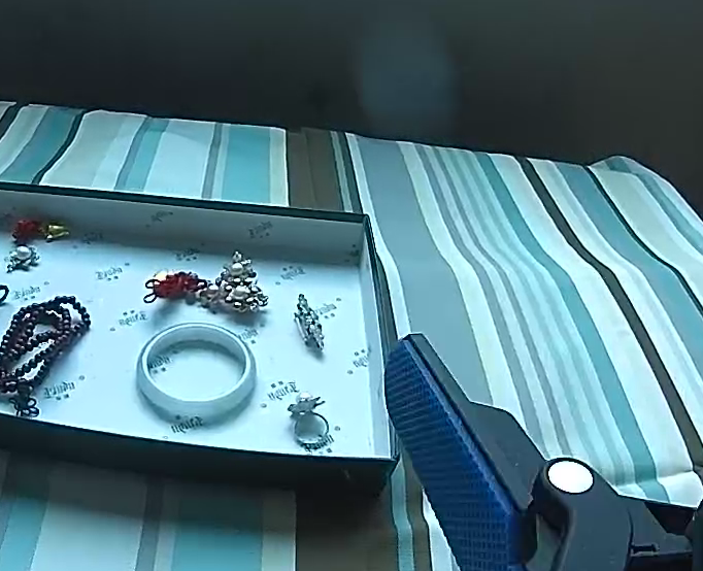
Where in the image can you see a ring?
[310, 420]

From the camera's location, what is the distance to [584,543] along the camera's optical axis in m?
0.08

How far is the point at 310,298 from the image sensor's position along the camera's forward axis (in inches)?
17.00

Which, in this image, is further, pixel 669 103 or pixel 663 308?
pixel 669 103

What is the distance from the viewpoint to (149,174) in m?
0.52

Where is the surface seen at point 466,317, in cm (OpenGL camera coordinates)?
(8.3, -2.4, -44.7)

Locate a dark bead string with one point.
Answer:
(42, 335)

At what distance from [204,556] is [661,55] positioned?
37.95 inches

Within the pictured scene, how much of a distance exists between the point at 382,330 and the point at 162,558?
0.18 meters

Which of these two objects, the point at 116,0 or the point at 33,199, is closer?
the point at 33,199

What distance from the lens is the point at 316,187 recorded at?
0.57 m

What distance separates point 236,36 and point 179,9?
87mm

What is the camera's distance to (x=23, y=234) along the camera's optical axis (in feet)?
1.37

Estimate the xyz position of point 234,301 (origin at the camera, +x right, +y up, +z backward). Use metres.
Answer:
(-0.075, -0.010, -0.403)

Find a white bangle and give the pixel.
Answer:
(197, 371)

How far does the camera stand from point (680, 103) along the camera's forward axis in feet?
3.10

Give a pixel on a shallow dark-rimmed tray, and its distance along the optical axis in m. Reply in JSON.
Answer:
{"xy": [379, 309], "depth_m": 0.393}

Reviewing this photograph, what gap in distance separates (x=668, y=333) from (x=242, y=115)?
26.02 inches

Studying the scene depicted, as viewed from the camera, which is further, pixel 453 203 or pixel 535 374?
pixel 453 203

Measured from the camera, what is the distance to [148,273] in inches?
16.59

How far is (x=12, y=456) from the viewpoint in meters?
0.29
